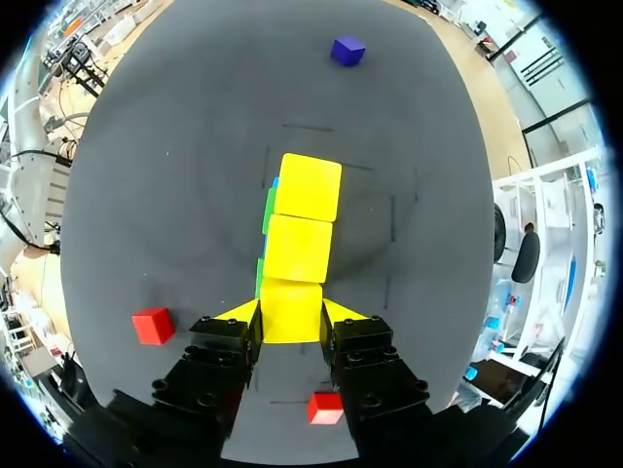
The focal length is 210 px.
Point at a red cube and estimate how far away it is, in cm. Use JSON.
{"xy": [152, 322], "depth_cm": 13.8}
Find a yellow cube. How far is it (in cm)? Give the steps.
Pixel: (308, 190)
Endpoints: (279, 182), (338, 192)
Size in the image = √((338 - 279)² + (192 - 182)²) = 60 px
True size ≈ 2.9 cm
Depth = focal length · true size / size in the image = 210 · 2.9 / 60 = 10.2 cm
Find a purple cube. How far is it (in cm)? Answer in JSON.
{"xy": [351, 58], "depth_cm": 19.0}
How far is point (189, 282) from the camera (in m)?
0.173
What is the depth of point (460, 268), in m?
0.195
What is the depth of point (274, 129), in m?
0.188
